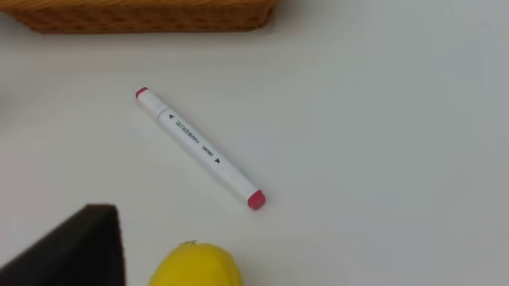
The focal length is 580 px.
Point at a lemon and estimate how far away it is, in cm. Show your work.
Position in the image: (196, 278)
Edges: (152, 275), (240, 275)
Span in the image = 240 − 152 = 88 px
Actual span ≈ 5.2 cm
Depth = focal length × actual span / span in the image = 580 × 5.2 / 88 = 34.3 cm
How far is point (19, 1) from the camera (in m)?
0.482
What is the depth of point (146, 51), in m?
0.529
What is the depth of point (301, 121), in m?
0.469
